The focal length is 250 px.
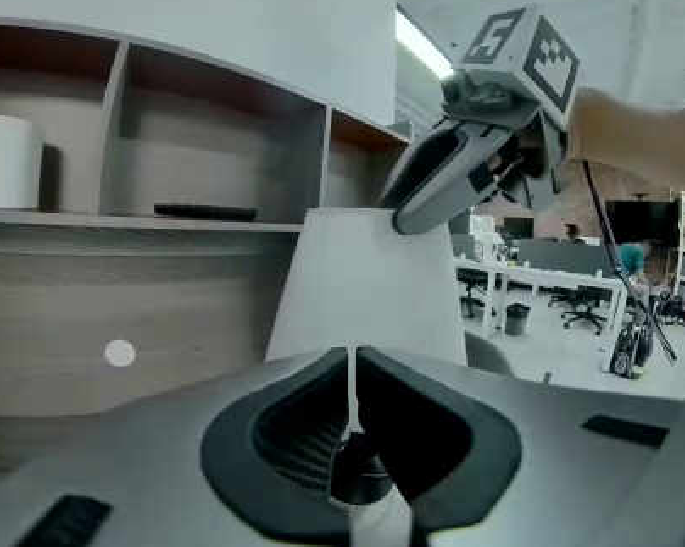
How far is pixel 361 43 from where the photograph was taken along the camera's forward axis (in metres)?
0.563

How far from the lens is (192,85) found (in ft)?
0.989

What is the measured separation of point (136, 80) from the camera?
25.8cm

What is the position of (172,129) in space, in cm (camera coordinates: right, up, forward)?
(-29.4, 23.3, 34.4)

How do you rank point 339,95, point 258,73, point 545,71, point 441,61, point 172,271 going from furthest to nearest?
point 441,61 > point 339,95 > point 172,271 > point 258,73 > point 545,71

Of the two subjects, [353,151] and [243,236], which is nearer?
[243,236]

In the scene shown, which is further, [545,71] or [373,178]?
[373,178]

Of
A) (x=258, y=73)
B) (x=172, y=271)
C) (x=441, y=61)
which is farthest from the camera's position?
(x=441, y=61)

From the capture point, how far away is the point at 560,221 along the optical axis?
3627 mm

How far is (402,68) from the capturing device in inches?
95.91

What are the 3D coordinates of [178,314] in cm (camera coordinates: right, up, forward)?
(-29.3, -8.1, 42.4)

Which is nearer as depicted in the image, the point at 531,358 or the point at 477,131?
the point at 477,131

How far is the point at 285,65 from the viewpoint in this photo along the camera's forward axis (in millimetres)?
449

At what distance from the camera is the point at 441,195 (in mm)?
158

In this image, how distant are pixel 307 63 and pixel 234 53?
18.5cm

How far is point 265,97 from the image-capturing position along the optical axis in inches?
14.04

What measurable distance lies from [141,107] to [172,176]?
0.130 m

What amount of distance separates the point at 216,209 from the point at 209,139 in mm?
143

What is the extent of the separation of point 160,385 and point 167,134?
45.1 cm

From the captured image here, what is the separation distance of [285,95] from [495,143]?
1.176ft

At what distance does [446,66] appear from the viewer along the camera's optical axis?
69.21 inches

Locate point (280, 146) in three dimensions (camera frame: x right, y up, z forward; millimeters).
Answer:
(-131, 260, 479)

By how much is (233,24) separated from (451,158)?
557 mm
